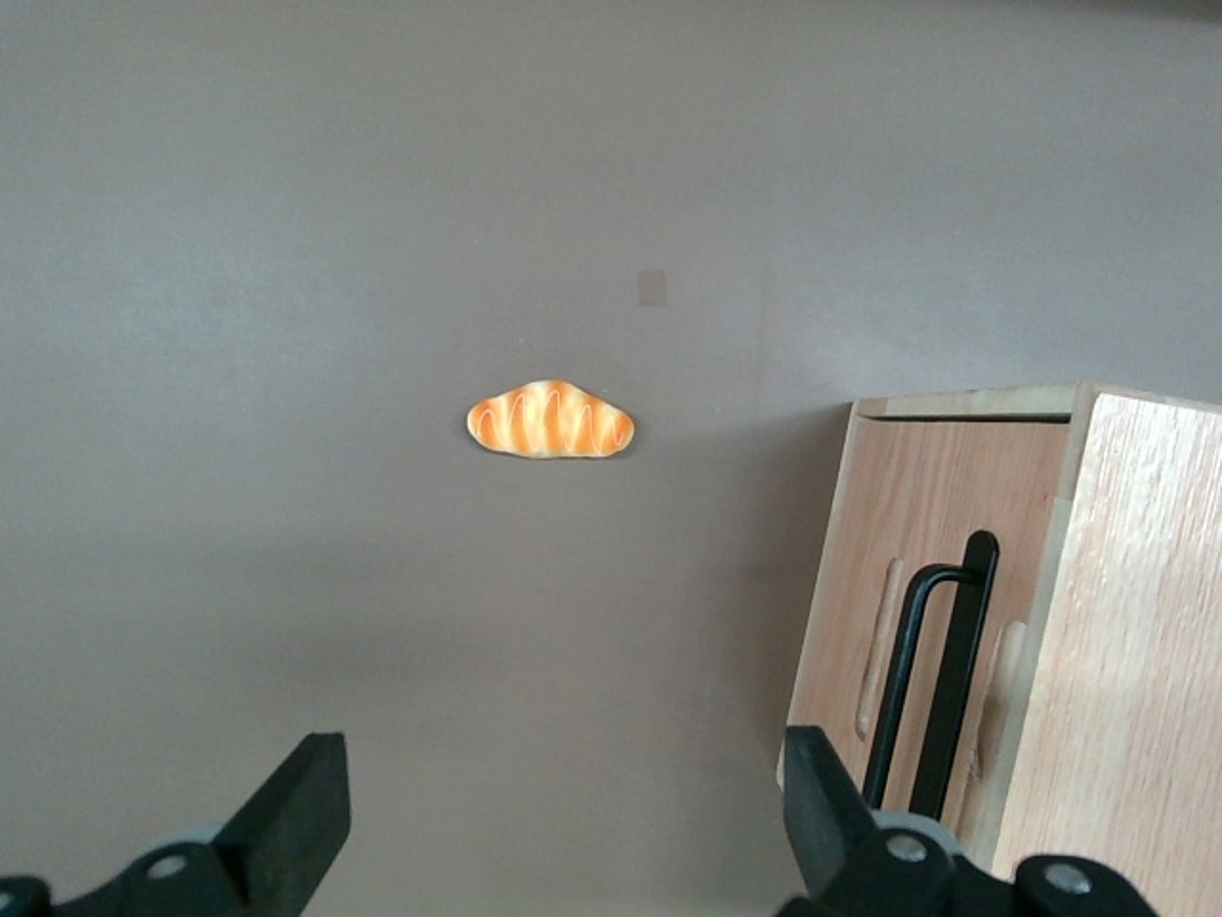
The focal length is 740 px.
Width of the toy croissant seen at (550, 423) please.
6.2 cm

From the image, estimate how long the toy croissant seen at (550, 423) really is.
13.5 cm

